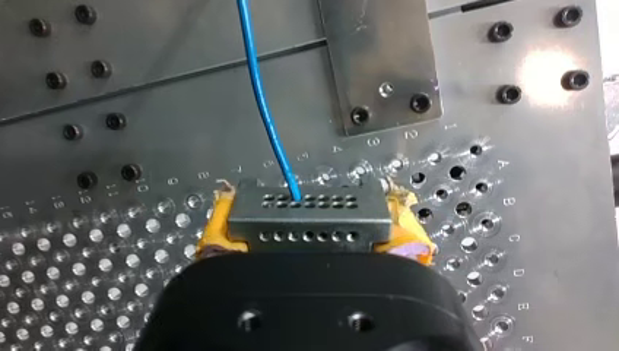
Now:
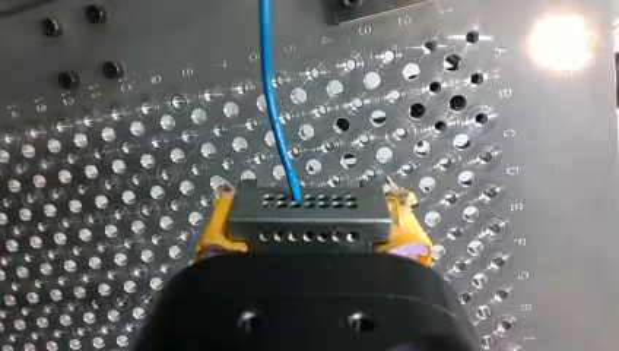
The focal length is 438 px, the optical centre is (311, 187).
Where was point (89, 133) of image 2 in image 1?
[105, 229]
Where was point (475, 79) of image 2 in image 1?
[479, 188]
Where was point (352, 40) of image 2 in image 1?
[361, 150]
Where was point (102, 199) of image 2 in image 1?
[116, 291]
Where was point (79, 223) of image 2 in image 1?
[91, 314]
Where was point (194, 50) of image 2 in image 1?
[210, 155]
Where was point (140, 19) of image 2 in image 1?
[159, 126]
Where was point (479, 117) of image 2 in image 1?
[484, 218]
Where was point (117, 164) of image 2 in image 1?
[131, 259]
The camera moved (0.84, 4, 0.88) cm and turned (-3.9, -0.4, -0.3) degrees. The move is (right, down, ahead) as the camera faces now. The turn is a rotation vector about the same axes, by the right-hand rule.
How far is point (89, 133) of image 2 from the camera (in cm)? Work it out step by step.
Same point in image 1: (105, 229)
Lens distortion: small
Without the rotation = (105, 229) rotated by (3.9, 0.4, 0.3) degrees = (109, 198)
Parallax in y = 198 - 133 = 65 px
Pixels from centre = 198 - 187 = 11 px
Depth = (focal length * move down - pixels from centre * move ahead) / parallax = (438 * 4 - 11 * 0.88) / 65 = (1752 - 9.68) / 65 = 1742.32 / 65 = 26.8 cm
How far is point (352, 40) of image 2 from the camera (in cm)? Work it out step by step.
Same point in image 1: (361, 150)
Lens distortion: small
Without the rotation = (361, 150) rotated by (3.9, 0.4, 0.3) degrees = (365, 120)
Parallax in y = 120 - 40 = 80 px
Pixels from centre = 120 - 187 = -67 px
Depth = (focal length * move down - pixels from centre * move ahead) / parallax = (438 * 4 - (-67) * 0.88) / 80 = (1752 - (-58.96)) / 80 = 1810.96 / 80 = 22.6 cm
